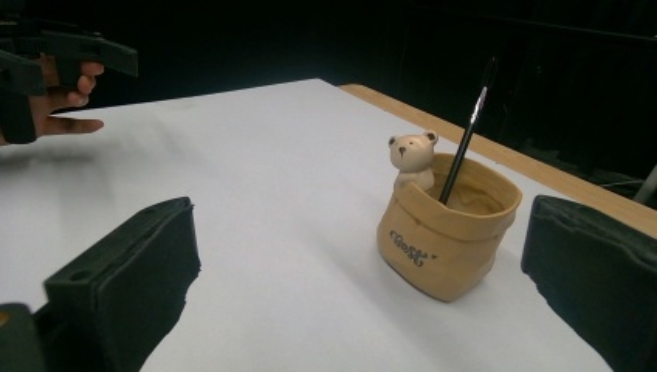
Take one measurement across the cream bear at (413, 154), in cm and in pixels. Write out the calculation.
True size ≈ 2.9 cm
Edges: (413, 135), (413, 182)
Size in pixels = 182 − 135 = 47 px
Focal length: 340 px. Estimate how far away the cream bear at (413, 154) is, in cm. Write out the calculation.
Depth = focal length × true size / size in pixels = 340 × 2.9 / 47 = 21.0 cm
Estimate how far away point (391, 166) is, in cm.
39.5
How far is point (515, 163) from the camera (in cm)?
44.5
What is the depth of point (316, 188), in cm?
34.6
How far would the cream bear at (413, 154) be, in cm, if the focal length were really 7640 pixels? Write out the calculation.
Depth = focal length × true size / size in pixels = 7640 × 2.9 / 47 = 471.4 cm
